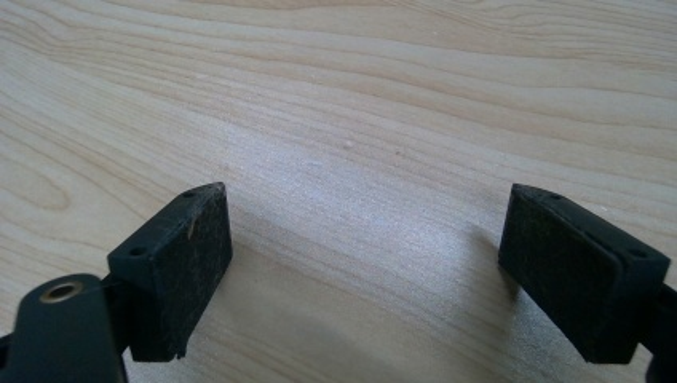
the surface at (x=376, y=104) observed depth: 0.13 m
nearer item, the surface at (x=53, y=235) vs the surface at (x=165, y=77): the surface at (x=53, y=235)
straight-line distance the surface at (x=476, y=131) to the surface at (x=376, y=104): 0.04 m
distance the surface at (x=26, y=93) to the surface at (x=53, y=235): 0.06 m
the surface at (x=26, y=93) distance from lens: 0.13 m
